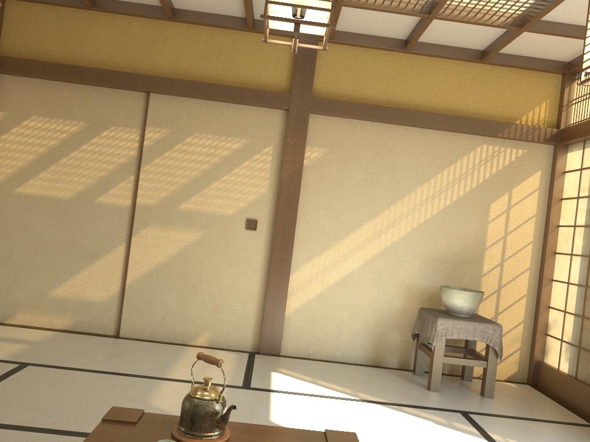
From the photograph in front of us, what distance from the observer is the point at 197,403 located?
1871 millimetres

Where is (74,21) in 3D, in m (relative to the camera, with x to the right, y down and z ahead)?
(-2.00, -1.81, 4.62)

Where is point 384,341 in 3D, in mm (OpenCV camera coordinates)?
(819, 1110, 4700)

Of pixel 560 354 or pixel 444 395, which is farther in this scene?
pixel 560 354

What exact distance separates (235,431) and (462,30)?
12.3ft

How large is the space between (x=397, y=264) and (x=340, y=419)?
185 cm

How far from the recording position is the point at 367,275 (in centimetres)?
470

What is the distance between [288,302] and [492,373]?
1.80 meters

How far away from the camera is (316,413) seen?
10.7 feet

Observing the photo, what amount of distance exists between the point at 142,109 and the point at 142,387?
252 centimetres

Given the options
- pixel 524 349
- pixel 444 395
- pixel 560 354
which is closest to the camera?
pixel 444 395

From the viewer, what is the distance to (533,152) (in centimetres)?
477

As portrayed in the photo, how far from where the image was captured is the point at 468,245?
474 centimetres

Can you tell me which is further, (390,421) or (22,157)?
(22,157)

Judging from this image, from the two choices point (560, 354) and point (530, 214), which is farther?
point (530, 214)

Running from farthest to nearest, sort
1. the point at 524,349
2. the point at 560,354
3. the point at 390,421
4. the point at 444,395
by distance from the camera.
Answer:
the point at 524,349
the point at 560,354
the point at 444,395
the point at 390,421

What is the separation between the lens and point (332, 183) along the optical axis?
470cm

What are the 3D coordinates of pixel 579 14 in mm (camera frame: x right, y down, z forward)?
(2113, -1535, 3797)

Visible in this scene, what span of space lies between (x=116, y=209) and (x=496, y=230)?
138 inches

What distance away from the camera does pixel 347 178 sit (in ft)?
15.4

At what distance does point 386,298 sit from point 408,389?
92 centimetres

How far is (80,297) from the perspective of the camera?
4.63m

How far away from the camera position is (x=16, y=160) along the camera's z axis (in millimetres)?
4618
